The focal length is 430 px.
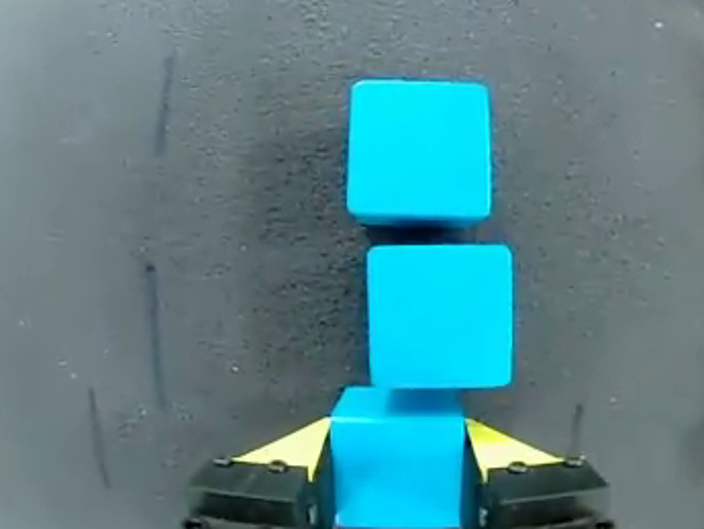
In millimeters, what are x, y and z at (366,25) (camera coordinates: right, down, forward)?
(3, -73, 118)

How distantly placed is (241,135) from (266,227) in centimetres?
2.9

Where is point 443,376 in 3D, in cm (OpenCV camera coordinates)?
(1.9, 2.3, 8.5)

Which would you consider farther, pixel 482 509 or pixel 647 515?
pixel 647 515

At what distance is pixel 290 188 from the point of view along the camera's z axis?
0.395 feet

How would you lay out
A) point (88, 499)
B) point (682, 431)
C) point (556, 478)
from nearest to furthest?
point (556, 478) → point (682, 431) → point (88, 499)

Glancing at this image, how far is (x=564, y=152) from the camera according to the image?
0.110 meters

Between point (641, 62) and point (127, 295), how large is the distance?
0.609 ft

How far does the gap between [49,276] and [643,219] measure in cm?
20.4

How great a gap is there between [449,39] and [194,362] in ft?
0.410

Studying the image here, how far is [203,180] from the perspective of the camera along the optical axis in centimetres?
12.4

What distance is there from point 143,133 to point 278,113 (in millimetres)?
49

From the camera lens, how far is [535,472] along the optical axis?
2.74 inches

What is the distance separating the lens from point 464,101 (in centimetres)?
8.5

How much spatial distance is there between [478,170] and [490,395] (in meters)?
0.064

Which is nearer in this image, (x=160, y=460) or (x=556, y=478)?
(x=556, y=478)

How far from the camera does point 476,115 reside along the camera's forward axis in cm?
8.4

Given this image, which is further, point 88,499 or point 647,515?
point 88,499

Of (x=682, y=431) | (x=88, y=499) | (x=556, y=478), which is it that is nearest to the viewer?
(x=556, y=478)

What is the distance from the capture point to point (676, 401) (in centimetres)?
10.4

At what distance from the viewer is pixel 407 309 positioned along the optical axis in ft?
0.284

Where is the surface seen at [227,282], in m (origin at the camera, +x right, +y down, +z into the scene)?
(-0.037, 0.005, 0.123)

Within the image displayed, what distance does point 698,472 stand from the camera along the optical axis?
0.332ft
